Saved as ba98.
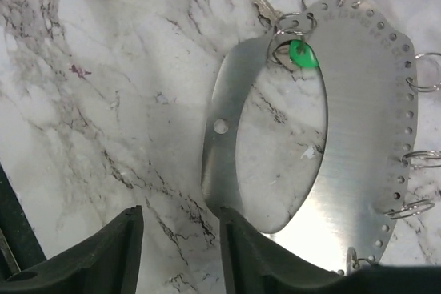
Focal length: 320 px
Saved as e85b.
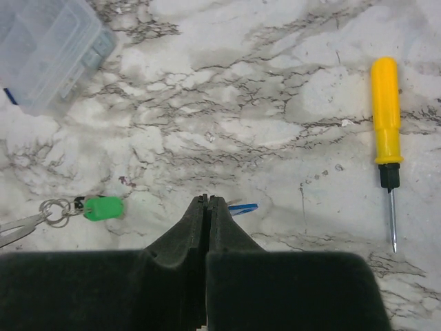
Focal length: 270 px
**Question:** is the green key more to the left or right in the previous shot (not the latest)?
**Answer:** right

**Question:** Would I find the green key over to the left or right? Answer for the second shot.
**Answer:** left

